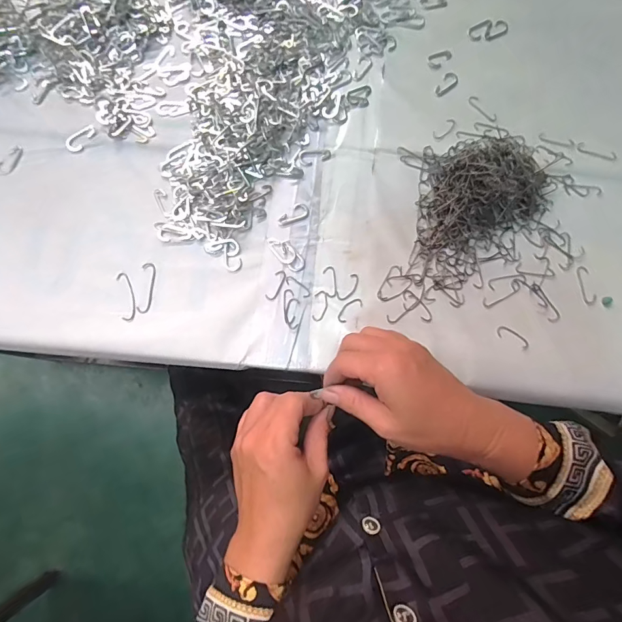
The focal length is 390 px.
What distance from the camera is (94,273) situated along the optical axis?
404 mm

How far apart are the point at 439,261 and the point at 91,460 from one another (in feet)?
3.757

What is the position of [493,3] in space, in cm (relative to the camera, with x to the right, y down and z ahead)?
(23.7, -39.9, 50.1)

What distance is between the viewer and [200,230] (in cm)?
41.6

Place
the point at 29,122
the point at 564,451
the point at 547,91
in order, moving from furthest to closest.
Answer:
1. the point at 547,91
2. the point at 29,122
3. the point at 564,451

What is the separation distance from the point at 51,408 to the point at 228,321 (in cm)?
103.6

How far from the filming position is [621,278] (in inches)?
16.57

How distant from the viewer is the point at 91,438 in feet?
3.667

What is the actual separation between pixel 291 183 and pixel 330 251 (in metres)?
0.092

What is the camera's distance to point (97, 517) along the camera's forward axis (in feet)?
3.552

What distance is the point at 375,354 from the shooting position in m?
0.270

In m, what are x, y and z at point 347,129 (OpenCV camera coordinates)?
(0.043, -0.213, 0.453)

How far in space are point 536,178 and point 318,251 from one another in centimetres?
24.7

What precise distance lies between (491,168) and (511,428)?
27.2cm

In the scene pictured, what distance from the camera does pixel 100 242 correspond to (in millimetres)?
413

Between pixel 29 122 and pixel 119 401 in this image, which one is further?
pixel 119 401

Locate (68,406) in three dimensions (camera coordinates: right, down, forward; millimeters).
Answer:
(-710, 278, 1128)

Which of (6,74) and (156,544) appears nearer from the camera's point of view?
(6,74)

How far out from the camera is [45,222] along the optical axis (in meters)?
0.417

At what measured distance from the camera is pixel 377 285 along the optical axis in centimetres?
41.0

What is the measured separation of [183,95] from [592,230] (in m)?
0.493

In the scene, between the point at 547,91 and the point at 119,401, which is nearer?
the point at 547,91

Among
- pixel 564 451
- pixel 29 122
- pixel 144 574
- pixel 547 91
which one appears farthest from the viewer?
pixel 144 574
